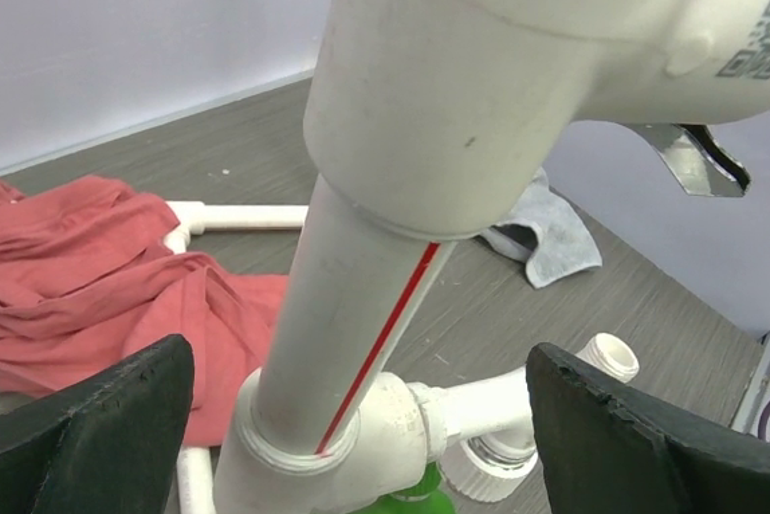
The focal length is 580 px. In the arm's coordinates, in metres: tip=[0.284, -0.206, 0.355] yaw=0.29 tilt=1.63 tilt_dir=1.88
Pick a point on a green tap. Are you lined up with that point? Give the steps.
Green tap: at (415, 507)
Spot straight below the gripper: (356, 352)
Error right in the image ≈ 0.070 m
Error up in the image ≈ 0.034 m (measured in the arm's xy plane; from this camera angle, the point appears below the landing spot)
Image right, in the arm's axes = (cos(yaw), sin(yaw)) = (cos(0.29), sin(0.29)) = (0.958, 0.286)
Image up, in the arm's axes = (-sin(yaw), cos(yaw)) = (-0.286, 0.958)
Move = error right × image right + error up × image up = 0.070 × (0.958, 0.286) + 0.034 × (-0.286, 0.958) = (0.057, 0.053) m
New position = tip + move = (0.284, -0.206) + (0.057, 0.053) = (0.341, -0.153) m
Distance to move = √(0.057² + 0.053²) = 0.078 m
Lined up (within 0.02 m)? 0.078 ≥ 0.02, so no
